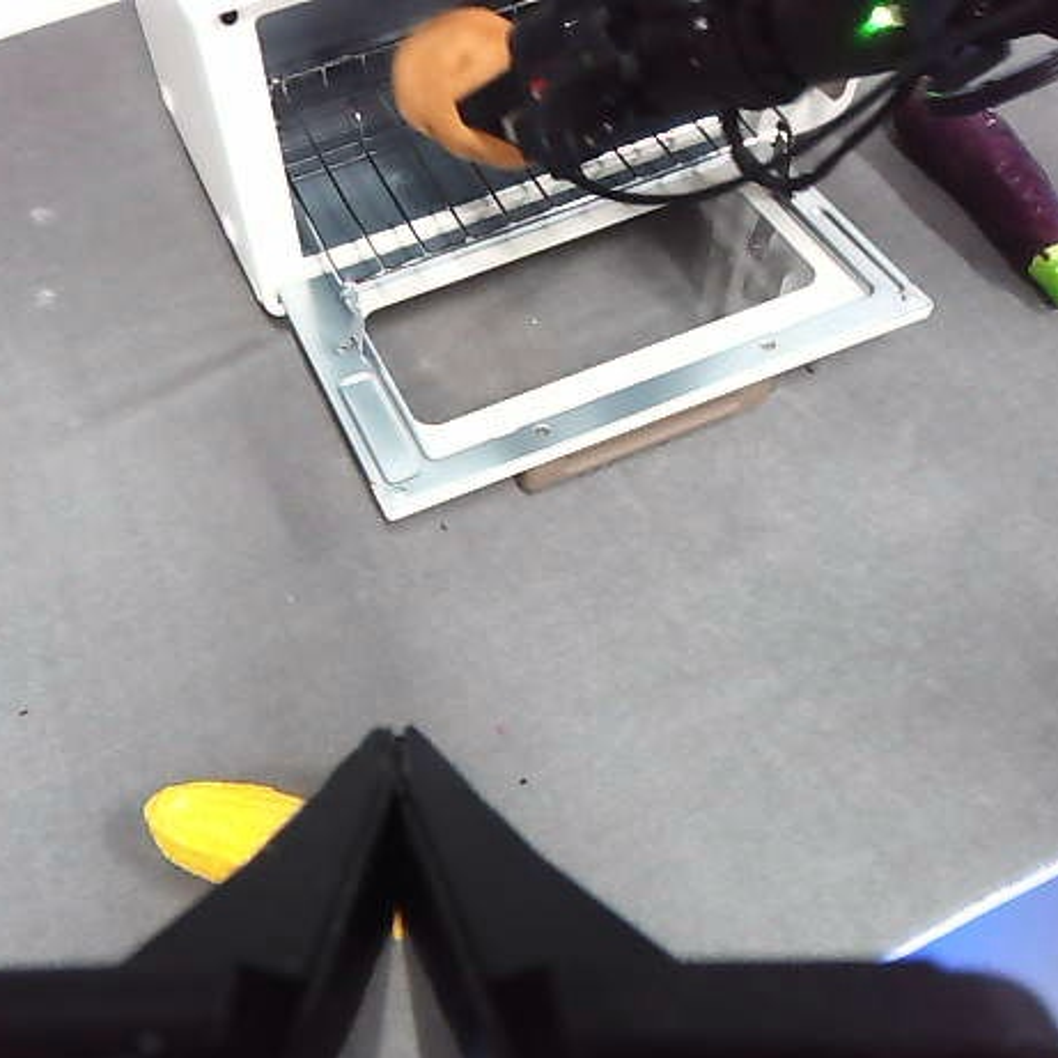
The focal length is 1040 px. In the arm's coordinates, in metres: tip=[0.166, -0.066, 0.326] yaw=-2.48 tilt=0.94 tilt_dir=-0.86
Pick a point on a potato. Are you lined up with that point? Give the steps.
Potato: at (450, 88)
Spot straight below the gripper: below the picture
Gap right in the picture ≈ 0.014 m
Gap up in the picture ≈ 0.405 m
Picture right, in the arm's axes = (cos(yaw), sin(yaw)) = (cos(-2.48), sin(-2.48)) = (-0.789, -0.614)
Picture up, in the arm's axes = (-sin(yaw), cos(yaw)) = (0.614, -0.789)
Move = gap right × picture right + gap up × picture up = 0.014 × (-0.789, -0.614) + 0.405 × (0.614, -0.789) = (0.238, -0.328) m
Target = tip + move = (0.166, -0.066) + (0.238, -0.328) = (0.404, -0.394) m
Distance to move = √(0.238² + (-0.328)²) = 0.405 m
Lined up (within 0.02 m)? 0.405 ≥ 0.02, so no
